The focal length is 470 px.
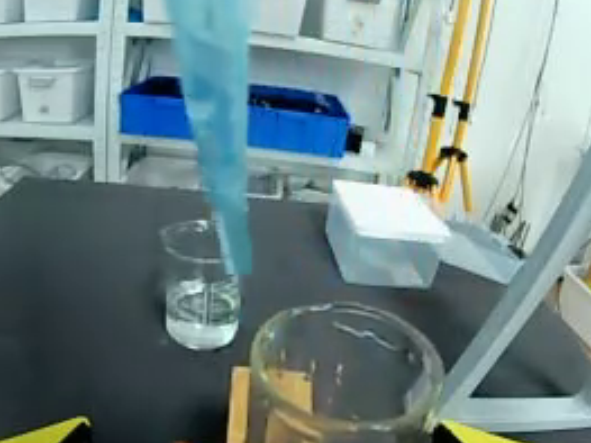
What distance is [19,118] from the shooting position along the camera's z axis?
5.746ft

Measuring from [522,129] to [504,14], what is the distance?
621 mm

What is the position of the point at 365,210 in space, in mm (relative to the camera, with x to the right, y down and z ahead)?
(73, -12, 493)

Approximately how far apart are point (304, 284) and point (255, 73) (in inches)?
74.11

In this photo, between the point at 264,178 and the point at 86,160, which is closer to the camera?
the point at 86,160

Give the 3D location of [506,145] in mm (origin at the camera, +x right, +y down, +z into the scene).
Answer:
(1136, -425, 2357)

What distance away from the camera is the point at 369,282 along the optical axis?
479 millimetres

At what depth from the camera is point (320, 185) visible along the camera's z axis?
7.465 ft

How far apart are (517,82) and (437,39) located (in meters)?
0.899

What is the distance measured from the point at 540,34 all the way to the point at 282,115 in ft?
5.065

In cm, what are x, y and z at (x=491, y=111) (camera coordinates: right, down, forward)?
(101.7, -58.4, 228.2)

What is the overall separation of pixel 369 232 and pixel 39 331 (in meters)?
0.311

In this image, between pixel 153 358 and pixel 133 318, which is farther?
pixel 133 318

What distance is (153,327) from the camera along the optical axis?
365 millimetres

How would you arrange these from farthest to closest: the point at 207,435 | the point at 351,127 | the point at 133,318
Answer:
the point at 351,127 > the point at 133,318 > the point at 207,435

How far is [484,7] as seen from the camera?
1709 millimetres

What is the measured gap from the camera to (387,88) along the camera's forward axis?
87.12 inches

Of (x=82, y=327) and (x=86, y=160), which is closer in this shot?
(x=82, y=327)

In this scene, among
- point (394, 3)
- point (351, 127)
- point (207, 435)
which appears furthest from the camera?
point (351, 127)

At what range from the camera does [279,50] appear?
213.0 cm

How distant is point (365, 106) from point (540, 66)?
39.32 inches

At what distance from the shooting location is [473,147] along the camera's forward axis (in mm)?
2359

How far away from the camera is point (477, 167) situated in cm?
240.4
